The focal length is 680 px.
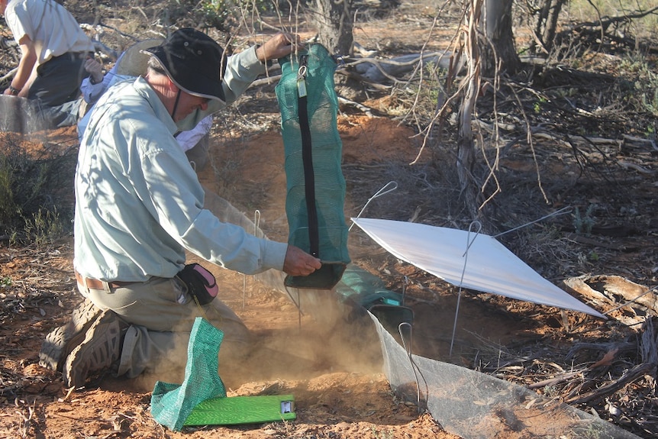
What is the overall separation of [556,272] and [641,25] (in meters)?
8.15

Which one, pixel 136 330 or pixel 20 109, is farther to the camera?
pixel 20 109

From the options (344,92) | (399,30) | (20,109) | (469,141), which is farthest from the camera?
(399,30)

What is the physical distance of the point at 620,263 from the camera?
4758 mm

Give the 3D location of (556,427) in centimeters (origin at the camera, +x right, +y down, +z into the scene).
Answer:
(89, 81, 267)

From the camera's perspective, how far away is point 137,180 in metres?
3.04

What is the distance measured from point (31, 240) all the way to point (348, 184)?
265cm

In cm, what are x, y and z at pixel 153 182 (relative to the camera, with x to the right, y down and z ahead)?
(-76, -16, 298)

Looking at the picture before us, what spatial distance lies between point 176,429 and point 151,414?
0.62 ft

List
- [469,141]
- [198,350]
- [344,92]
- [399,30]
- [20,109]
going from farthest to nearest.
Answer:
[399,30] → [344,92] → [20,109] → [469,141] → [198,350]

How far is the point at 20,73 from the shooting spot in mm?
6906

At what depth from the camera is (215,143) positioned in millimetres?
6742

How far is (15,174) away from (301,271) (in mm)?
3165

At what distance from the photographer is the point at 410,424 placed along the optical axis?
2.97m

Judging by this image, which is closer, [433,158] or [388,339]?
[388,339]

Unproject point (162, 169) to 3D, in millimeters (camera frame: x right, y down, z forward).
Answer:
(-723, -215, 2963)

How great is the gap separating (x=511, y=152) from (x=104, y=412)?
4.78 metres

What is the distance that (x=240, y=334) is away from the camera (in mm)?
3803

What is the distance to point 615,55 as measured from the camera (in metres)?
9.65

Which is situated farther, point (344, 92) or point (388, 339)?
point (344, 92)

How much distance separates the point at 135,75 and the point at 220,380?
2.48m

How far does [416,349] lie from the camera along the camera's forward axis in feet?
12.2

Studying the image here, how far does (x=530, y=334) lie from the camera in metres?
3.95
